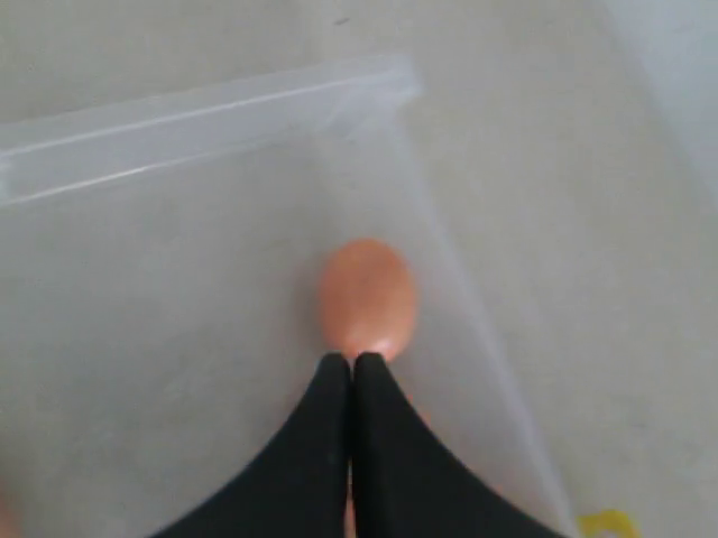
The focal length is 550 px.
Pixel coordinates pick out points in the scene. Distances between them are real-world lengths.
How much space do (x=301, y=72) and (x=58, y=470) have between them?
0.21 meters

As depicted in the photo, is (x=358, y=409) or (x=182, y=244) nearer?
(x=358, y=409)

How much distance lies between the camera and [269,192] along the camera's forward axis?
0.27 metres

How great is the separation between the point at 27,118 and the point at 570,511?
1.069ft

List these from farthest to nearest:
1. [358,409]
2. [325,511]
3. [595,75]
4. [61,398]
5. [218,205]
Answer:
[595,75], [218,205], [61,398], [358,409], [325,511]

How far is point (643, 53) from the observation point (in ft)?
1.27

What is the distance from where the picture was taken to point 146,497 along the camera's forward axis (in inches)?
8.87

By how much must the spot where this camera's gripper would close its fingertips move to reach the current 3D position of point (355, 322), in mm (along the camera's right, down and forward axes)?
(0, 0, 110)

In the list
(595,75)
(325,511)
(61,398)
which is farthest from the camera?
(595,75)

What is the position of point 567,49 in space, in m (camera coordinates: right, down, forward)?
(0.145, -0.135, 0.385)

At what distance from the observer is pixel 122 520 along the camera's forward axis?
221 mm

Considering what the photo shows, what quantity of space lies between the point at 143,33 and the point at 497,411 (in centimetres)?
26.1

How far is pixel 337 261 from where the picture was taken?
237 millimetres

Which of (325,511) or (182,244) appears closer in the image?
(325,511)

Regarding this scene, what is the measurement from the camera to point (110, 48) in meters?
0.26

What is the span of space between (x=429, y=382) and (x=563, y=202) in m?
0.15

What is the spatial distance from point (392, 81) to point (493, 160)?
0.08 metres

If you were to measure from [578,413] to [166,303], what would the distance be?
233 millimetres

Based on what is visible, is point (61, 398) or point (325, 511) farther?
point (61, 398)

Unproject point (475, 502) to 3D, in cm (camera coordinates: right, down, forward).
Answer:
(1.4, 3.1, 6.7)

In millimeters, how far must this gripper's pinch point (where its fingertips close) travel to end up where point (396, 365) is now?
162

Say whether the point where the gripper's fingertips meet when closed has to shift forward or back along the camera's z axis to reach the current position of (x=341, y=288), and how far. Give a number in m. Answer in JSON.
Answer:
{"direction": "forward", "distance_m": 0.109}

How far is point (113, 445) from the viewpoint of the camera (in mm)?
224

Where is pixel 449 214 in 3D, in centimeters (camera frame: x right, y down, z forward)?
(5.2, -1.8, 31.3)

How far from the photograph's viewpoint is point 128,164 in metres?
0.25

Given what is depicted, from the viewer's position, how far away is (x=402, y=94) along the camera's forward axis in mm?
320

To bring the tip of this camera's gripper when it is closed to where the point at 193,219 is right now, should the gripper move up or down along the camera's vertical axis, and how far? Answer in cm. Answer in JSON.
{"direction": "up", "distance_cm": 4.4}
